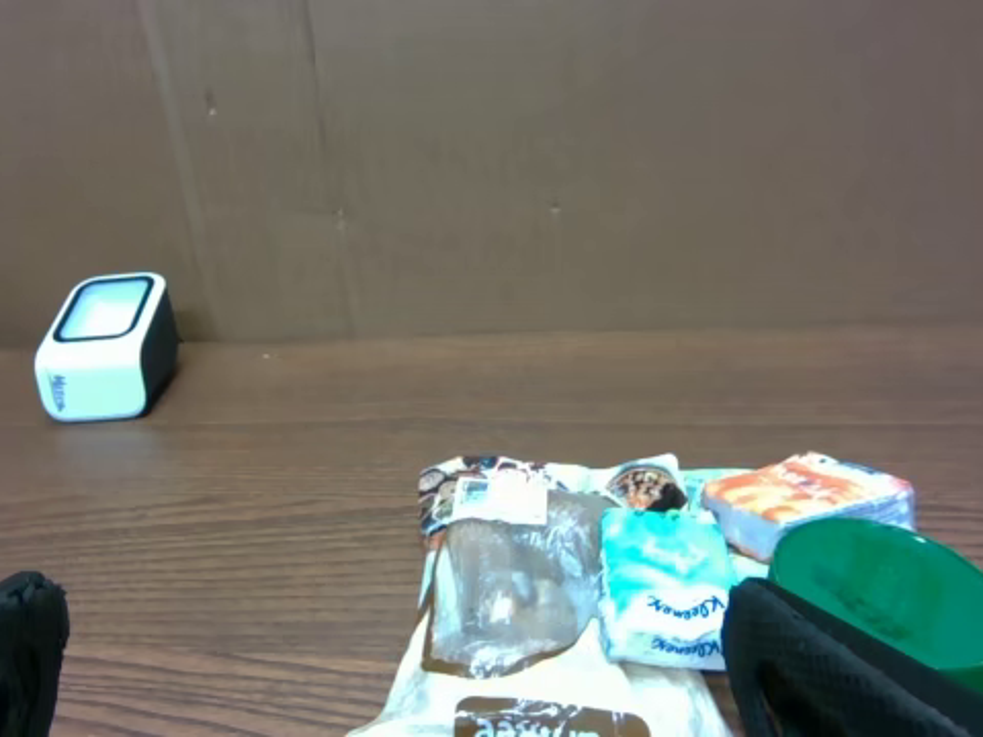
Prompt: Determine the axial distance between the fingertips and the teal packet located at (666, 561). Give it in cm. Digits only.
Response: 14.5

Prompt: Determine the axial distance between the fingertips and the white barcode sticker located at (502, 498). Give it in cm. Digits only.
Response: 21.8

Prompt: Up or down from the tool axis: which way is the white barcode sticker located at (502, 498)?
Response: down

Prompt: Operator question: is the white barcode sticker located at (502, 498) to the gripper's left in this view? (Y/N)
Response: N

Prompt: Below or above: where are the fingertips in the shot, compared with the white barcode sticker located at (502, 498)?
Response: below

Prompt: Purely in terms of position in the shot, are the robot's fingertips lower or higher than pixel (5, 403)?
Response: lower

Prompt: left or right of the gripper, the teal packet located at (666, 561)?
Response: right

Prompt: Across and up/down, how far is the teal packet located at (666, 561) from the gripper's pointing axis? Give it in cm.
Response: right 10.6 and down 11.7

